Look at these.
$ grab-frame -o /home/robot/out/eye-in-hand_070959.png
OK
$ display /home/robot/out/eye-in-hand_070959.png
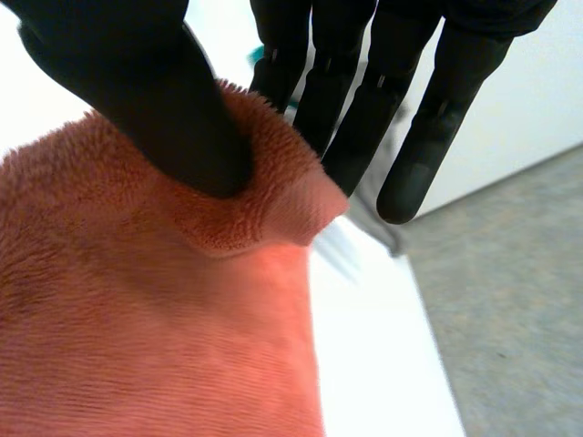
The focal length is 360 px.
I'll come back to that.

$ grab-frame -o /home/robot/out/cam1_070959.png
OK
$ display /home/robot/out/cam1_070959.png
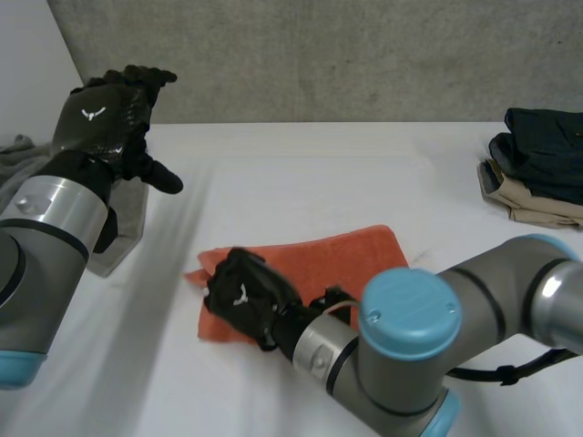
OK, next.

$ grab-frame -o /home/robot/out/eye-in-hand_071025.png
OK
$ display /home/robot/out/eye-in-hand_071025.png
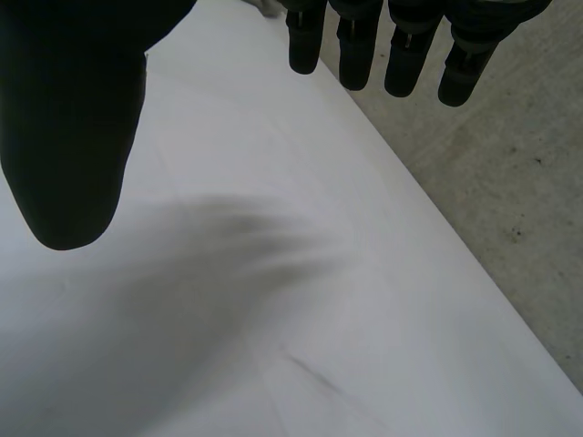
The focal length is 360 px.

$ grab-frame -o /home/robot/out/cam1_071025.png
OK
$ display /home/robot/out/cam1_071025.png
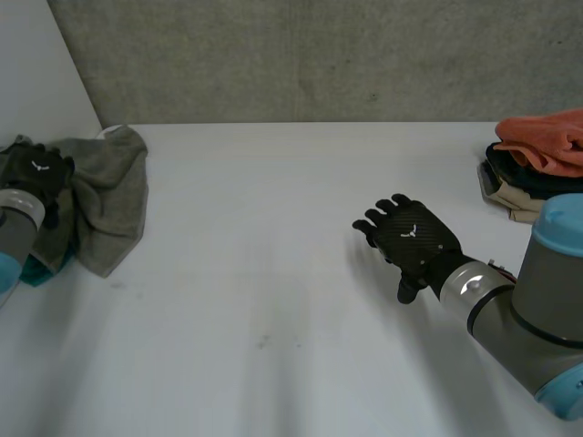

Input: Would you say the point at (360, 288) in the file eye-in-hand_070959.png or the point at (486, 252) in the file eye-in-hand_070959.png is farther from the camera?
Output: the point at (486, 252) in the file eye-in-hand_070959.png
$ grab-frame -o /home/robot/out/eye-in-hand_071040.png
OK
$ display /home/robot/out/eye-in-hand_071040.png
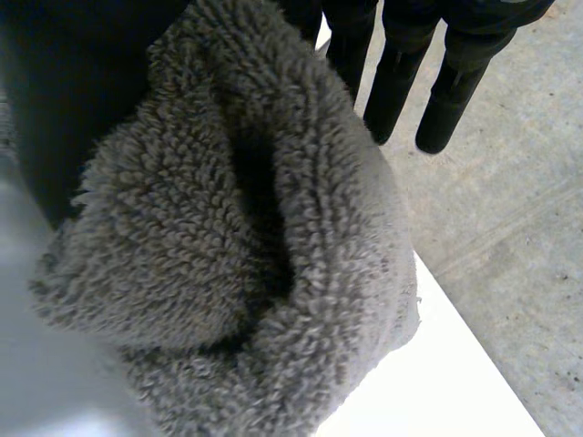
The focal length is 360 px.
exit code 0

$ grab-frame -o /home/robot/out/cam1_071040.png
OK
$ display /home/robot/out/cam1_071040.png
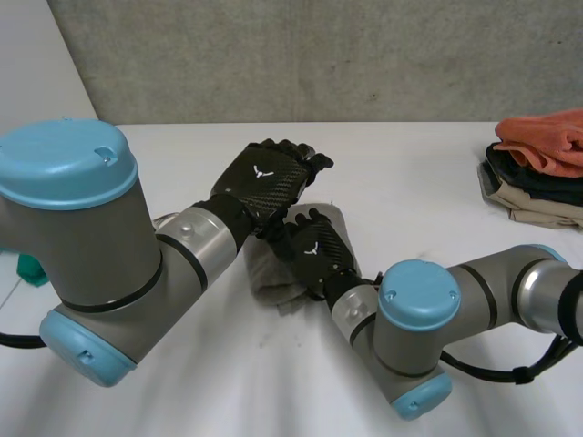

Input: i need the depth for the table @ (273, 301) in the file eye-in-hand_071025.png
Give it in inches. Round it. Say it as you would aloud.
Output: nine inches
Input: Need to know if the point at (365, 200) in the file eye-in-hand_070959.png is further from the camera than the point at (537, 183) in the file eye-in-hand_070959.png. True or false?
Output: false
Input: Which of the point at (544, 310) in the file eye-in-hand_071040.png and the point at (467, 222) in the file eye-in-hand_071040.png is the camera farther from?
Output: the point at (467, 222) in the file eye-in-hand_071040.png
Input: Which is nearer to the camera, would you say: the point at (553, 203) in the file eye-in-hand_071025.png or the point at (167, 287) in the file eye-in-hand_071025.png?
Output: the point at (167, 287) in the file eye-in-hand_071025.png
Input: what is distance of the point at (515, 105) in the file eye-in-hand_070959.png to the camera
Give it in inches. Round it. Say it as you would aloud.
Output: twenty-nine inches
